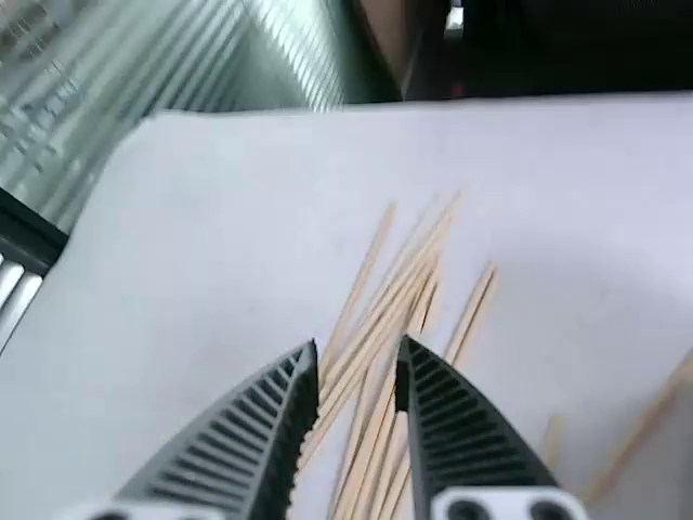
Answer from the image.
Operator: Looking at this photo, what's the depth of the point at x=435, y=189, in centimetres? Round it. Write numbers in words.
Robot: Forty centimetres.
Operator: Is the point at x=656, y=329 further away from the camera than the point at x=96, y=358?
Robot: No.
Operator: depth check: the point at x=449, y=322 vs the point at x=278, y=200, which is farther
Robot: The point at x=278, y=200.
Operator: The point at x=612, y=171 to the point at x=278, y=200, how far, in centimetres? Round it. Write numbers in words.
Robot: Twenty-seven centimetres.
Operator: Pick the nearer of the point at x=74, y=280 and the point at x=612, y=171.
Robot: The point at x=612, y=171.
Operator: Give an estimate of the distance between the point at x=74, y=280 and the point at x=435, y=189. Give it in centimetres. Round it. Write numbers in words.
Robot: Thirty-six centimetres.
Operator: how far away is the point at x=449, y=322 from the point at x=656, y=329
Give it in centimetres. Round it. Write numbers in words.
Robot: Twelve centimetres.
